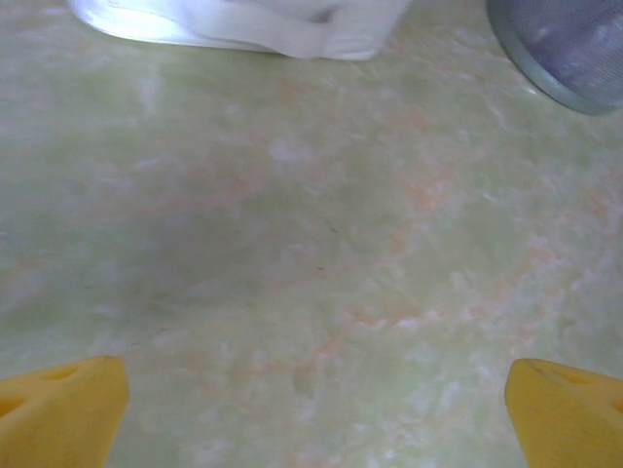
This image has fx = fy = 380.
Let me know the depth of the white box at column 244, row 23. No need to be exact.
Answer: The white box at column 244, row 23 sits about 25 cm away.
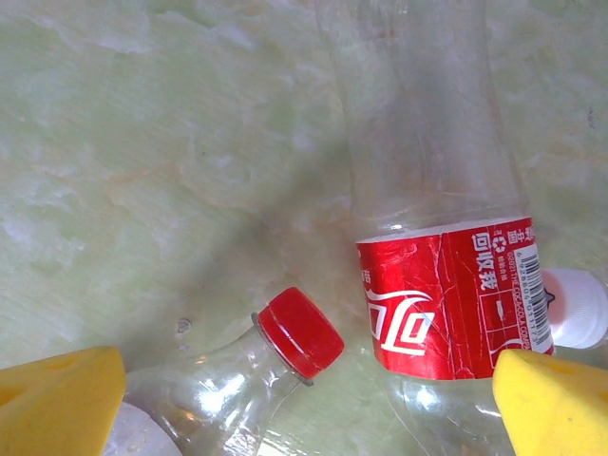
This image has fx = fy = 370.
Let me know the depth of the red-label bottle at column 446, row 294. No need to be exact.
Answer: The red-label bottle at column 446, row 294 sits about 11 cm away.
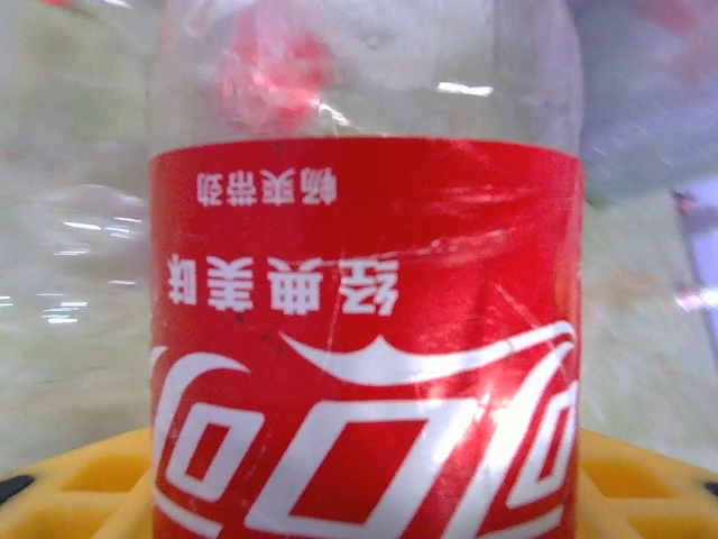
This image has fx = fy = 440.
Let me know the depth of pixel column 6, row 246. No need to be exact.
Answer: Pixel column 6, row 246 sits about 18 cm away.
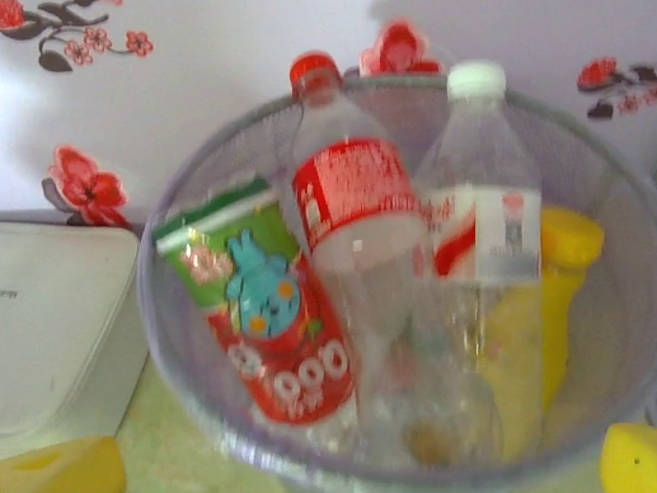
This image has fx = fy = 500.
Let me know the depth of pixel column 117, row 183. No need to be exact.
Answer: Pixel column 117, row 183 sits about 52 cm away.
